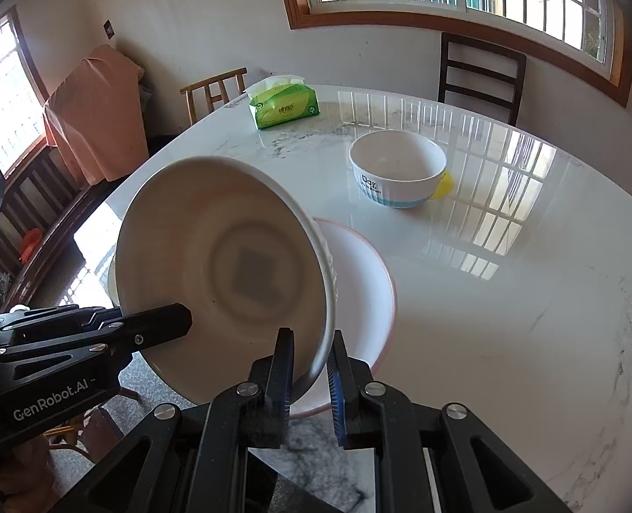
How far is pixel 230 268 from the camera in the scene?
14.9cm

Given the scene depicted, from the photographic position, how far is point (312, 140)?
43.5 centimetres

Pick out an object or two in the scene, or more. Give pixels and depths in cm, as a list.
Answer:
- large white bowl [221, 268]: 14.9 cm
- green tissue pack [285, 104]: 46.2 cm
- pink-rimmed plate [366, 286]: 17.5 cm

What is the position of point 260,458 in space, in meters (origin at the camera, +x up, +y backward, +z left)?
(-0.165, -0.172, 0.044)

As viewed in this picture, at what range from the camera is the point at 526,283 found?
0.735 ft

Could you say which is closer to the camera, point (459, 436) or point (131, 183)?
point (459, 436)

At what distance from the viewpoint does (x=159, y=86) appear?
1558 mm

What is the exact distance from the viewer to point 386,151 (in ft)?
1.049

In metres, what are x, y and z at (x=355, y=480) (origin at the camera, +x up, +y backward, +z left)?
(-0.171, -0.152, -0.032)

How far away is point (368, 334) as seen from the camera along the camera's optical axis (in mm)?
153

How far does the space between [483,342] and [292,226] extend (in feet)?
0.648

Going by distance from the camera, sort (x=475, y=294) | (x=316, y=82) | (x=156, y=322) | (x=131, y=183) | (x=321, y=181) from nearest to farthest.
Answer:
(x=156, y=322), (x=475, y=294), (x=321, y=181), (x=131, y=183), (x=316, y=82)

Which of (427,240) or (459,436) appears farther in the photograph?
(427,240)

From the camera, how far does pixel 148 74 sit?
148.0 cm

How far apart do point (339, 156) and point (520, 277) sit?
0.300 metres

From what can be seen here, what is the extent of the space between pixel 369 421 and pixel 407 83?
1.205 m

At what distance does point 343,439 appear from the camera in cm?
6.3

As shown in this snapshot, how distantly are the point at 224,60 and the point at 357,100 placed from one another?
1218 mm
